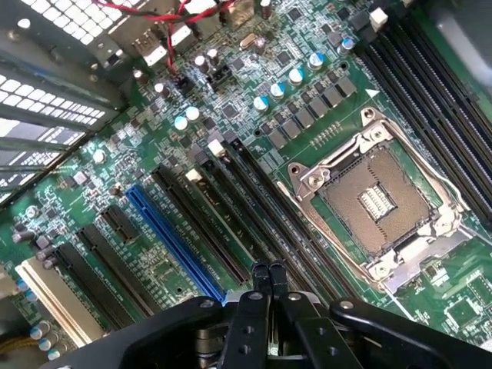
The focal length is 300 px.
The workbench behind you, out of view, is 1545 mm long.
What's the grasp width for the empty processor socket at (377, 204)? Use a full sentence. The empty processor socket at (377, 204) measures 48 millimetres across.
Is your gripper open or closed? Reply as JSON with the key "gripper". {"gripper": "closed"}
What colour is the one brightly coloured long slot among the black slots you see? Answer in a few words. Blue
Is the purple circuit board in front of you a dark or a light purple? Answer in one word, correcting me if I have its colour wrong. Green
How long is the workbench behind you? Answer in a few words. 1545 mm
